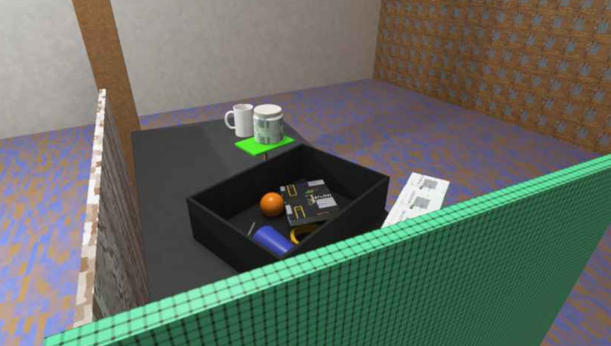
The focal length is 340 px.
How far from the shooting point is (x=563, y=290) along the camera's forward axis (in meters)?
0.531

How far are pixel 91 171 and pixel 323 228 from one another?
527mm

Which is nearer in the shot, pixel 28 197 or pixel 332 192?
pixel 332 192

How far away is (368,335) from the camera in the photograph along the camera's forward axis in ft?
1.067

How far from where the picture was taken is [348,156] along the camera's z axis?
293.8 cm

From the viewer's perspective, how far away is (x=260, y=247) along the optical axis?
645 millimetres

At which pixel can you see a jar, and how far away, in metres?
(268, 124), 0.978 metres

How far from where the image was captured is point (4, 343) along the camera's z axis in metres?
1.418

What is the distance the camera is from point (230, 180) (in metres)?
0.862

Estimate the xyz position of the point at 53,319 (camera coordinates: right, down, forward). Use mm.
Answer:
(-1103, 642, 1518)

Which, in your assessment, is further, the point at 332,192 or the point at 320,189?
the point at 332,192

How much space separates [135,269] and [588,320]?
1.896m

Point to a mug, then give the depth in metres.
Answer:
(242, 120), 1.339 metres

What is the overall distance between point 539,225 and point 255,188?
0.690 meters

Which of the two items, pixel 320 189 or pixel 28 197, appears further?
pixel 28 197

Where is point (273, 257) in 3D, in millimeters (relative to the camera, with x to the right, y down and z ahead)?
(-58, 154, 628)

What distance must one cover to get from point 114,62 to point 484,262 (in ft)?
6.054

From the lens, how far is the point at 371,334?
32.7 centimetres

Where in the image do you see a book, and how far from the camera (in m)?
[308, 203], 0.865 m

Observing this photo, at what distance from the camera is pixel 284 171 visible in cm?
102.0
